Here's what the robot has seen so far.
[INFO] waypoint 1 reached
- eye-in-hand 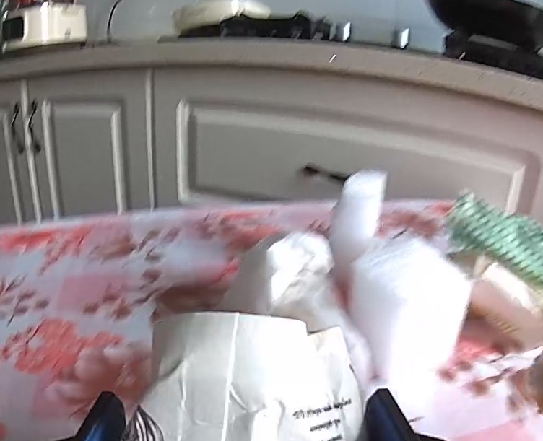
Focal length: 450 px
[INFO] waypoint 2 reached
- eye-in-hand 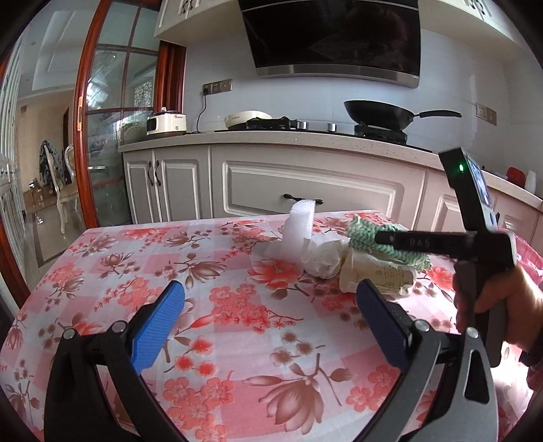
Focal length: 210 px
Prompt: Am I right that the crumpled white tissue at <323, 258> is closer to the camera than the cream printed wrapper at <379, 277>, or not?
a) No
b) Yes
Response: a

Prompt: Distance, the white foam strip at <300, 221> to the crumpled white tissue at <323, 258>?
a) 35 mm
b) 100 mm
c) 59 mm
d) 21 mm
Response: c

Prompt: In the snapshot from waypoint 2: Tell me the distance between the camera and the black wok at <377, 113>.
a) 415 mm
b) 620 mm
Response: b

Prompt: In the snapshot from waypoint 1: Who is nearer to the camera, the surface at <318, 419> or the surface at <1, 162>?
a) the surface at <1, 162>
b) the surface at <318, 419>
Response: b

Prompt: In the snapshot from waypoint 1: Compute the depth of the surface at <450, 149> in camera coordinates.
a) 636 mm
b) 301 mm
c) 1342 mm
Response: a

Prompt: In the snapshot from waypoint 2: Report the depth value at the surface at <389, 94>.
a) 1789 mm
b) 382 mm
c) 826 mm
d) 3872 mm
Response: c

